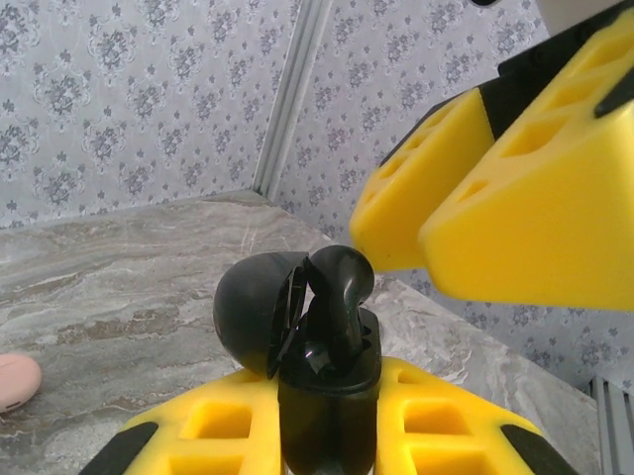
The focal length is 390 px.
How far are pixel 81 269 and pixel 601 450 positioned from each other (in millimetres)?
672

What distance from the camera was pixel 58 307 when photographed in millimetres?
401

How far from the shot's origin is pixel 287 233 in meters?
0.71

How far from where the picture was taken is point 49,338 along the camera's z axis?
36.5cm

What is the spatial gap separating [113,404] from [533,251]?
14.50 inches

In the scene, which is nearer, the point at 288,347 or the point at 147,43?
the point at 288,347

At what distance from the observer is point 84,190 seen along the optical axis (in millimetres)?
559

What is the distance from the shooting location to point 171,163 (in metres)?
0.67

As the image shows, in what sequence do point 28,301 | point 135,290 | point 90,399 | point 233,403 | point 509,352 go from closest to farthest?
point 233,403 → point 90,399 → point 28,301 → point 135,290 → point 509,352

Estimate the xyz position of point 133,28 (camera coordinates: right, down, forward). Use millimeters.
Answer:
(-240, -276, 507)

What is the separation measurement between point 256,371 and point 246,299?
1.4 cm

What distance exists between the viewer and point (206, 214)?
0.68 m

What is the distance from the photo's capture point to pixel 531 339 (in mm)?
660

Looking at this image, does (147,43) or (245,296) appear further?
(147,43)

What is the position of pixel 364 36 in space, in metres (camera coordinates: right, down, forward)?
(0.090, -0.370, 0.709)

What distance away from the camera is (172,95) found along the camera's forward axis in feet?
1.99

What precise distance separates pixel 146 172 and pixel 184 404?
0.64 meters
